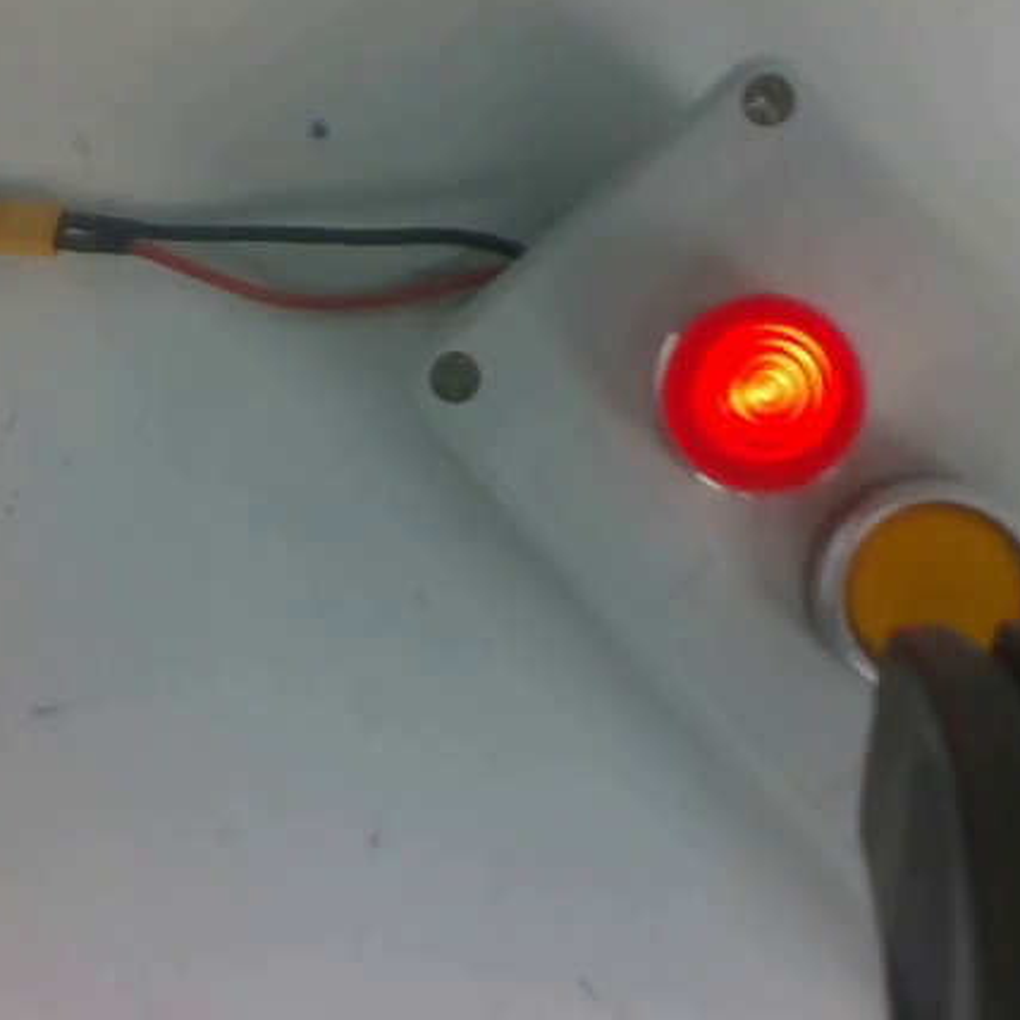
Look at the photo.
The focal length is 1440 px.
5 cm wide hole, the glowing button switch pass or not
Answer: yes
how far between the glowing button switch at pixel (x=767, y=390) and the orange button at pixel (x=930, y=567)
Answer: about 3.3 cm
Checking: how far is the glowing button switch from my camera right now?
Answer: about 19.4 cm
